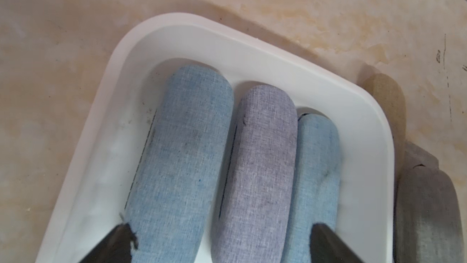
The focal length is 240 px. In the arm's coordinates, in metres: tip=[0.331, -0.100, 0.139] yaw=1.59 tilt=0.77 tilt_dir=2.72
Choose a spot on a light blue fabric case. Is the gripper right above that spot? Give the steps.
Light blue fabric case: pixel (174, 187)
Going straight down, the gripper lands at: (172, 201)
Error right in the image: about 0.000 m
Error up in the image: about 0.009 m
Image right, in the arm's axes = (cos(yaw), sin(yaw)) = (cos(1.59), sin(1.59)) = (-0.019, 1.000)
Image up, in the arm's axes = (-sin(yaw), cos(yaw)) = (-1.000, -0.019)
Move = error right * image right + error up * image up = 0.000 * (-0.019, 1.000) + 0.009 * (-1.000, -0.019) = (-0.009, 0.000) m
New position = tip + move = (0.331, -0.100) + (-0.009, 0.000) = (0.322, -0.100) m
Length of the move = sqrt((-0.009)^2 + 0.000^2) = 0.009 m
Lined up (within 0.02 m)? 0.009 < 0.02, so yes
